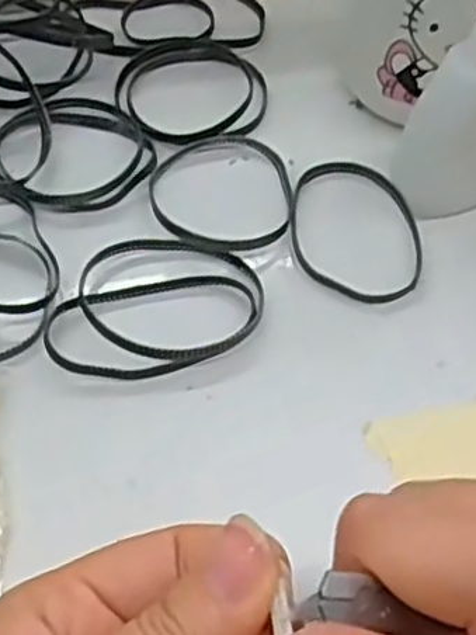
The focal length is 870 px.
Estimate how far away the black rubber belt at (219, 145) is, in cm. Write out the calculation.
Edges: (148, 193), (292, 193)
True size ≈ 5.6 cm
Size in pixels = 292 − 148 = 144 px
Depth = focal length × true size ÷ size in pixels = 870 × 5.6 ÷ 144 = 33.8 cm
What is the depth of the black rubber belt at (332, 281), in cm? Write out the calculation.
Edges: (357, 162), (357, 301)
True size ≈ 5.3 cm
Size in pixels = 301 − 162 = 139 px
Depth = focal length × true size ÷ size in pixels = 870 × 5.3 ÷ 139 = 33.2 cm
